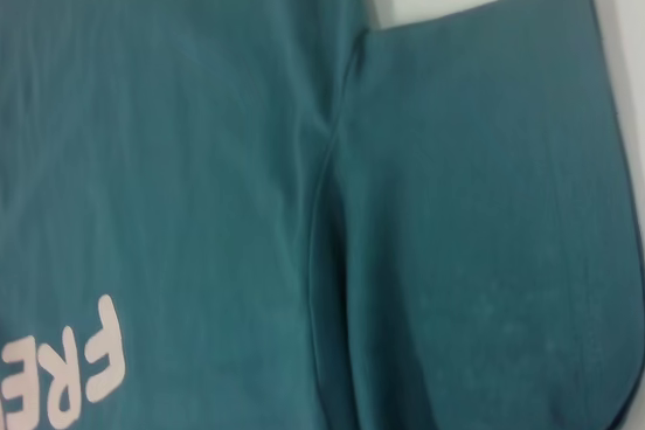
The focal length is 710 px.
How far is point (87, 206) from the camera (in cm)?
37.3
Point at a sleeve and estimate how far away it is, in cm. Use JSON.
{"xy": [476, 192], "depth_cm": 22.9}
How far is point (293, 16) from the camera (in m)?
0.29
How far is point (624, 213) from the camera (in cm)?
20.0
